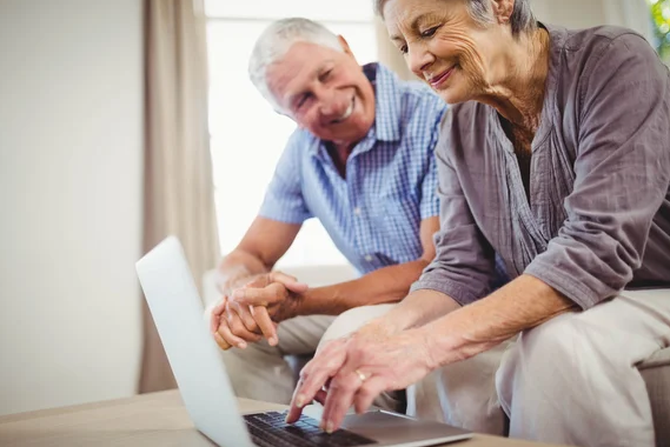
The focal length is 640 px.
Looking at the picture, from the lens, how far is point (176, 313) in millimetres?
706

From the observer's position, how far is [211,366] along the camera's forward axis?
634 millimetres

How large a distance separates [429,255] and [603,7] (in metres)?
1.53

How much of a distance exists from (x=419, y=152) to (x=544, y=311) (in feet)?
2.67

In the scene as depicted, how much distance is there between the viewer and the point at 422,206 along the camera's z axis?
61.6 inches

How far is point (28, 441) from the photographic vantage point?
0.84 meters

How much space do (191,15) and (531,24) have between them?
2.59m

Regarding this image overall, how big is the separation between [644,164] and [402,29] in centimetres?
44

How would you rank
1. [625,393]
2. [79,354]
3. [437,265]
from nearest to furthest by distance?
[625,393] → [437,265] → [79,354]

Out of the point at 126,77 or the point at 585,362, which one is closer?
the point at 585,362

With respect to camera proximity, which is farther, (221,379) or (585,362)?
(585,362)

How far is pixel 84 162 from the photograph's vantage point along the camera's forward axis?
9.85ft

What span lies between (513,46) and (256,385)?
1063 mm

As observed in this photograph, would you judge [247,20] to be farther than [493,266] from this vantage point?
Yes

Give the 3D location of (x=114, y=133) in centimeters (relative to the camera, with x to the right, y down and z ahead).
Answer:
(-108, -44, 311)

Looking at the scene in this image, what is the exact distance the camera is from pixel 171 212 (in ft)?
10.3

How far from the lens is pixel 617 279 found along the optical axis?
2.76ft

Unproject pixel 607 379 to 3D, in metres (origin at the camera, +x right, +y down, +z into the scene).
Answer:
(0.33, 0.19, 0.77)

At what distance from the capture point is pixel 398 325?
1.00m

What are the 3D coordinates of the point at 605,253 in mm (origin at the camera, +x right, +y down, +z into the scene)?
(351, 39, 826)

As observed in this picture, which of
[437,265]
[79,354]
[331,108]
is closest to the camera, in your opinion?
[437,265]

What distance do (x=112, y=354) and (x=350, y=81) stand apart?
1979 millimetres

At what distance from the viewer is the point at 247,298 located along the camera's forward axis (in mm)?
1267
